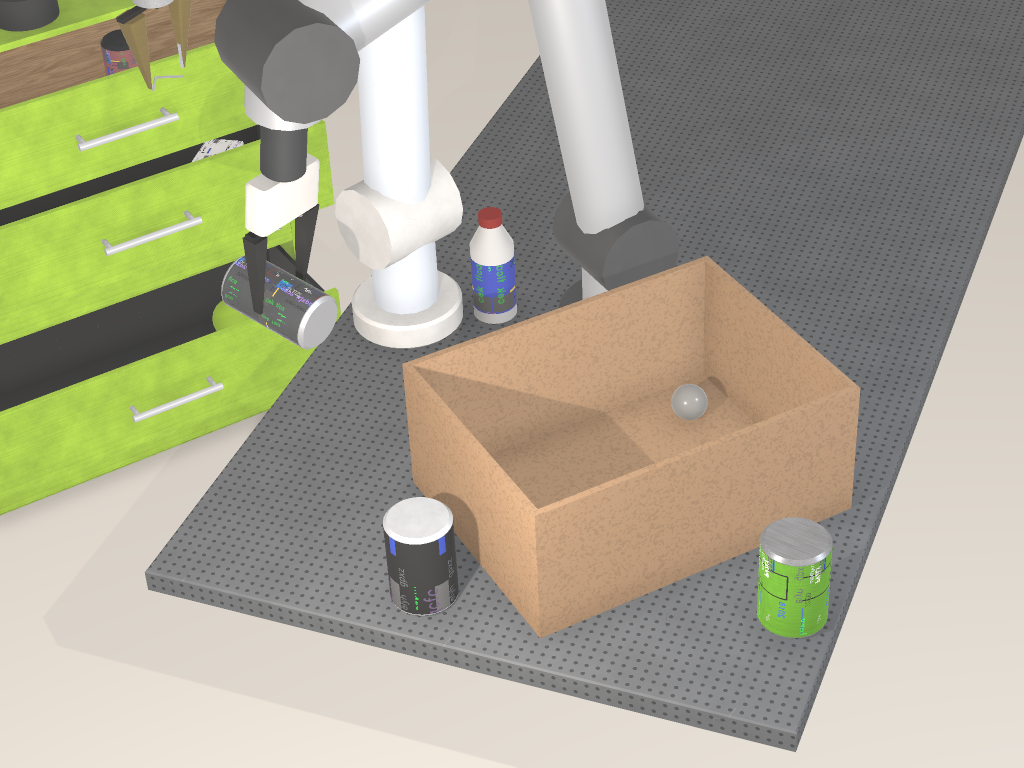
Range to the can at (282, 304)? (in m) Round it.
2.3 metres
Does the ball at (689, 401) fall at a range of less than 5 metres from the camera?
yep
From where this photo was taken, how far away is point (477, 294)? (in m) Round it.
2.6 metres
